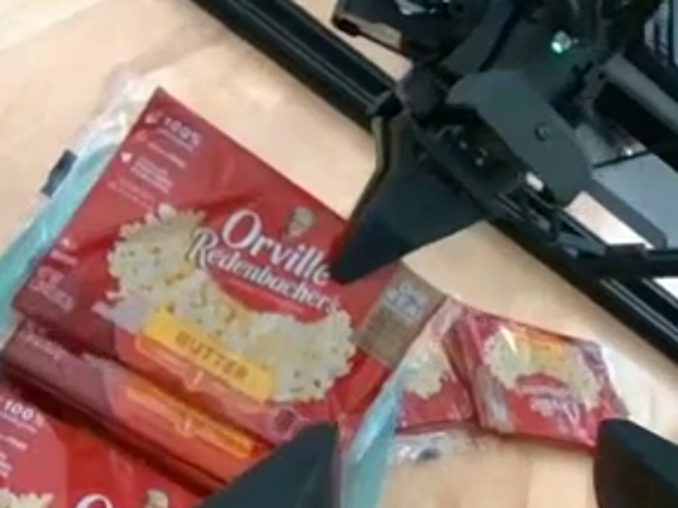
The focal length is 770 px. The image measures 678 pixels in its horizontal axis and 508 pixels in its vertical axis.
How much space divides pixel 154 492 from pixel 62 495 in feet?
0.12

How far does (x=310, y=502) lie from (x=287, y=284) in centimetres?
26.2

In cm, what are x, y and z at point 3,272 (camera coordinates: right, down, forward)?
(-12.9, 0.8, 30.8)

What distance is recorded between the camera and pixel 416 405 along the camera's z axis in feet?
1.50

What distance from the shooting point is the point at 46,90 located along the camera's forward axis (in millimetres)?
485

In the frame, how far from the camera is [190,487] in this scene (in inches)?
12.54

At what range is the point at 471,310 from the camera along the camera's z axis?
0.55m

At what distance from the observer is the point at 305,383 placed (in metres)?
0.34

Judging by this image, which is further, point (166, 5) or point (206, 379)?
point (166, 5)

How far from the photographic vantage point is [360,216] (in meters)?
0.34

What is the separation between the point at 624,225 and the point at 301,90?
382 millimetres

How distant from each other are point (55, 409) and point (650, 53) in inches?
34.72

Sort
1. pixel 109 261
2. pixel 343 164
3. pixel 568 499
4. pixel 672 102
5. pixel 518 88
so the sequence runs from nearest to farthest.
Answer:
pixel 518 88, pixel 109 261, pixel 568 499, pixel 343 164, pixel 672 102

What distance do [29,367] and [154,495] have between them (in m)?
0.07

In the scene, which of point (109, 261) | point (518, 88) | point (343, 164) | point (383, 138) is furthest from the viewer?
point (343, 164)

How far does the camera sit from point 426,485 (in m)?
0.43

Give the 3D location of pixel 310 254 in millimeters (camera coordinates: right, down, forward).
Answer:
(-12, 1, 345)

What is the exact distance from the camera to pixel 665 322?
0.68m

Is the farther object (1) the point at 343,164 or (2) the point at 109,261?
(1) the point at 343,164

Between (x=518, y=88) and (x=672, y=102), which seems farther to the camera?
(x=672, y=102)

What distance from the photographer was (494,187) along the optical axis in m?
0.32

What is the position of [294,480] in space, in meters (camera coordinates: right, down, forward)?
(-0.005, 0.024, 0.081)

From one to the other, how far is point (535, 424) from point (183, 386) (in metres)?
0.27
